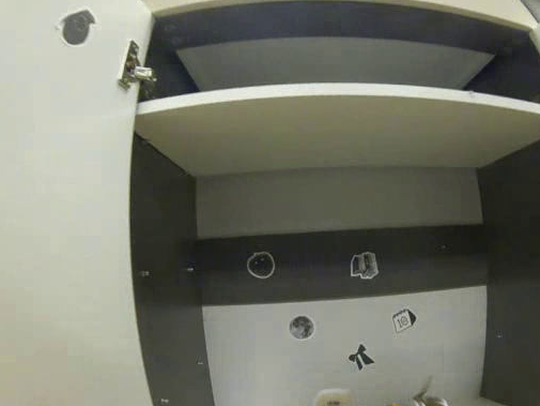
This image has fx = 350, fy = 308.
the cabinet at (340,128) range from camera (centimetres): 39.8
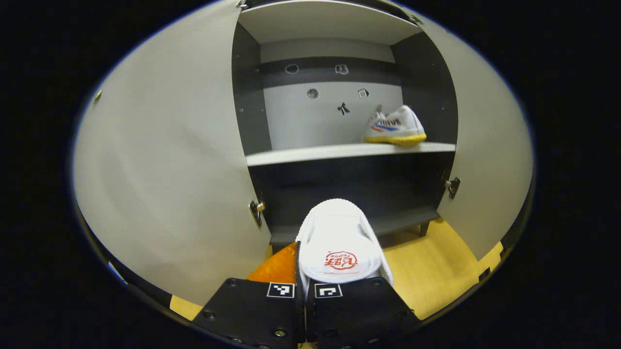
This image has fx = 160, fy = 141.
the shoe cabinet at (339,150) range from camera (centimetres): 23.4
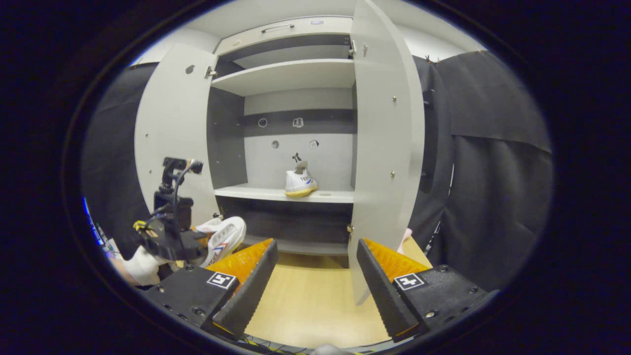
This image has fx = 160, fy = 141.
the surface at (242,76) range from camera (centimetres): 36.6
